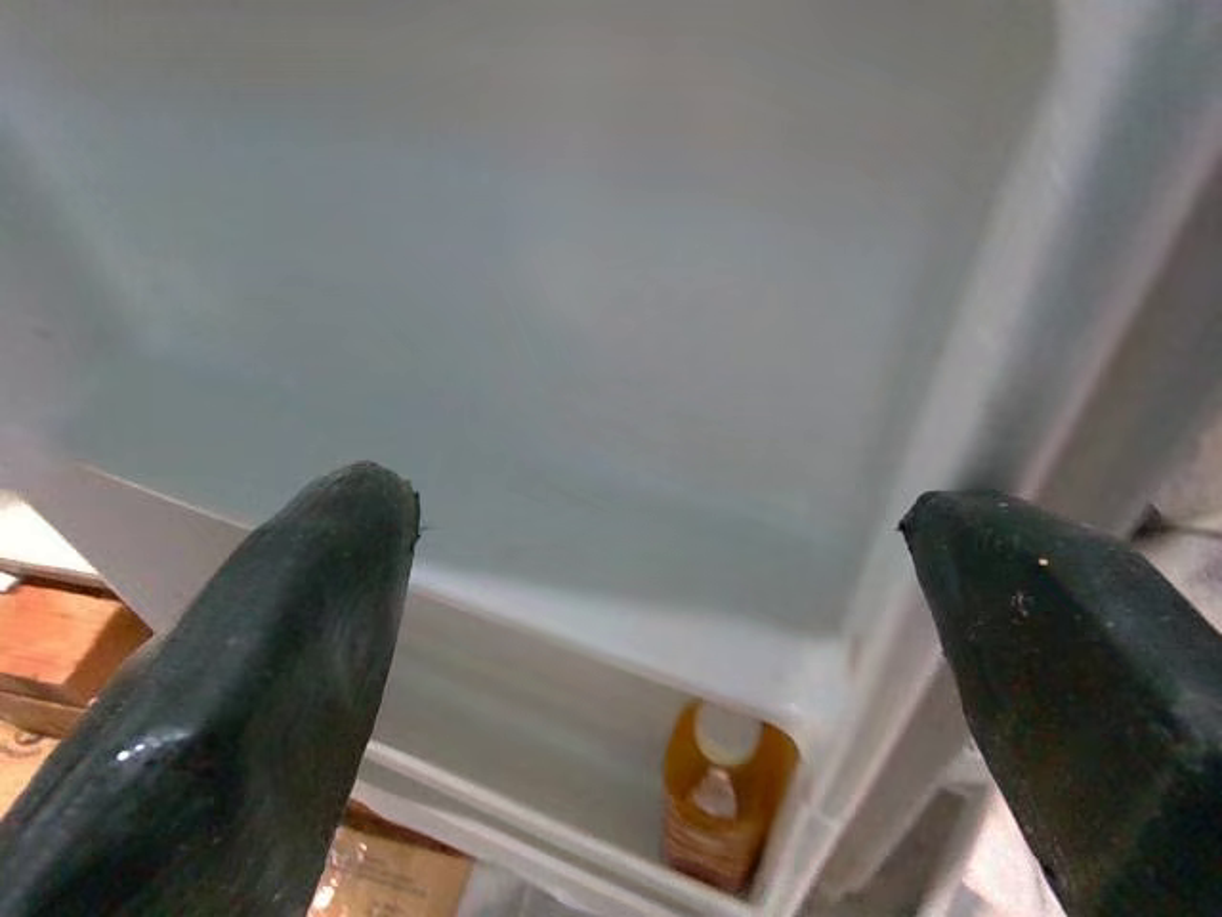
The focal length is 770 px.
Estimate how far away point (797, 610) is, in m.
0.22
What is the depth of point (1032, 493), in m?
0.10
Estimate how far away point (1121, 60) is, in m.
0.07
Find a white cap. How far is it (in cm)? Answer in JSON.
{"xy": [728, 736], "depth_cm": 35.9}
